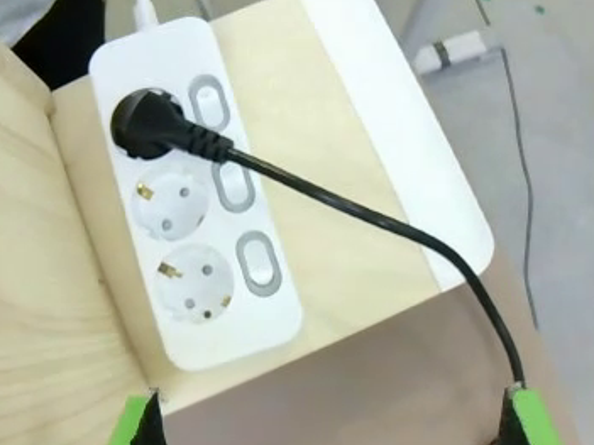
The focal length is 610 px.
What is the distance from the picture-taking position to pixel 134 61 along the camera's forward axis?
0.304 meters

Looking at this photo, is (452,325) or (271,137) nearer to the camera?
(271,137)

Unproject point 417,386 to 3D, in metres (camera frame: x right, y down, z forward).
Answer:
(0.075, 0.102, 0.369)

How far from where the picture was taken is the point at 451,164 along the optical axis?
13.14 inches

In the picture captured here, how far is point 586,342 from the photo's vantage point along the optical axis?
1.274 meters

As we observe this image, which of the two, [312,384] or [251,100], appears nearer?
[251,100]

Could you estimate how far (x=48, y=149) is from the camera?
1.031 ft

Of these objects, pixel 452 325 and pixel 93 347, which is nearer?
pixel 93 347

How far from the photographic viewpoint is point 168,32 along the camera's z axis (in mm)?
306

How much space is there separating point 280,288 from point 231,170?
6.2cm

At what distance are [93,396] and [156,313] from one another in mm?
61

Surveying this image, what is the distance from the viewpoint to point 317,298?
32.5cm

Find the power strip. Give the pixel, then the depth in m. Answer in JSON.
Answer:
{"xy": [200, 193], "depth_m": 0.293}

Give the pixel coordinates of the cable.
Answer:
(361, 212)

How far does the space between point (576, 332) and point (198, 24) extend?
124.0 cm

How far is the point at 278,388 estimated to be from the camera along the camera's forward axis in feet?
1.206

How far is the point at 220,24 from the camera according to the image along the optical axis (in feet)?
1.146

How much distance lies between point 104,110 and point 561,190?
4.107 feet

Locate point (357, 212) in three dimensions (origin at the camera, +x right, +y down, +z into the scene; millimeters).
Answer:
(32, -5, 327)
